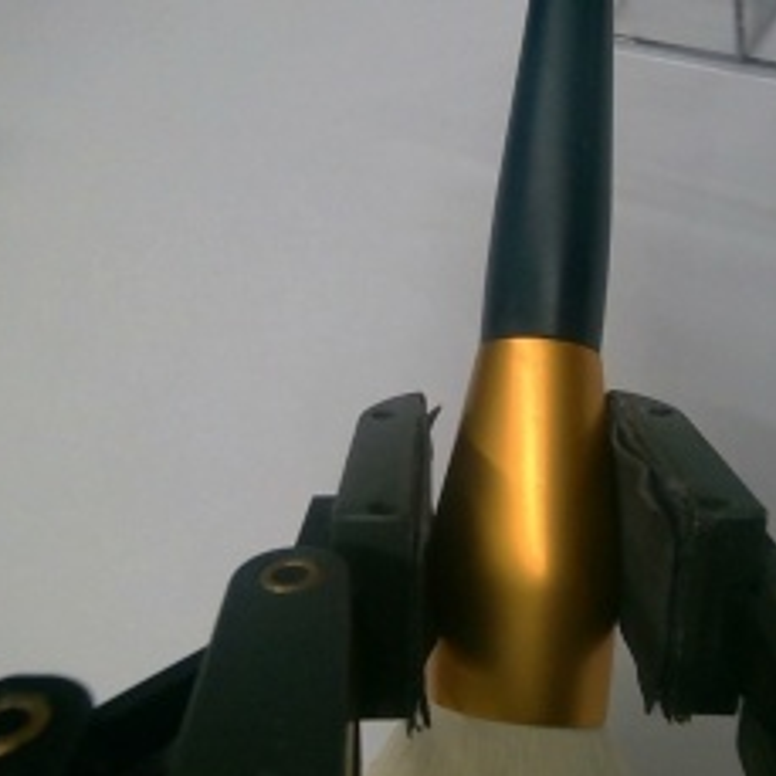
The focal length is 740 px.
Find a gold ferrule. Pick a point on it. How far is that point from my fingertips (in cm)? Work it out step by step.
Where the fingertips would meet: pixel (510, 449), depth ≈ 11.2 cm
Gold ferrule: pixel (520, 550), depth ≈ 7.4 cm
Forward = object depth − fingertip depth = 7.4 − 11.2 = -3.8 cm
Right of the fingertips ≈ -0.2 cm
Down from the fingertips ≈ 0.8 cm
Distance = √(forward² + right² + down²) = √((-3.8)² + (-0.2)² + 0.8²) = 3.9 cm
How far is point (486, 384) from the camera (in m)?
0.079
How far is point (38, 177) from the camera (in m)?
0.281
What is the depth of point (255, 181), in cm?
23.3
